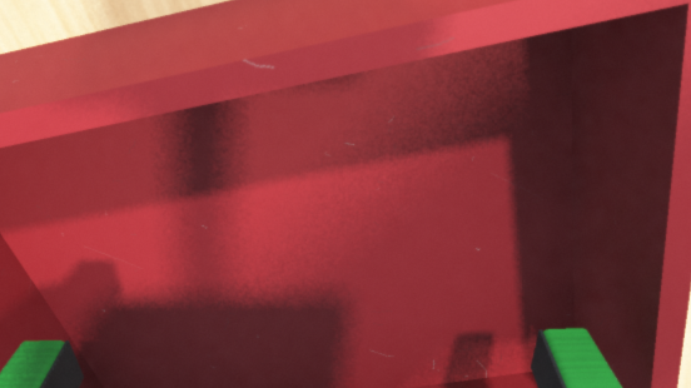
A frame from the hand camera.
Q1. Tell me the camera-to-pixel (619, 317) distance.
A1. About 12.5 cm from the camera.

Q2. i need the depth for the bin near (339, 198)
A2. Maybe 14.7 cm.

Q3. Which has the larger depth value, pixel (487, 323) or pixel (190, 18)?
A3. It would be pixel (487, 323).

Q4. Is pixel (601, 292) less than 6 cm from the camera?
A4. No

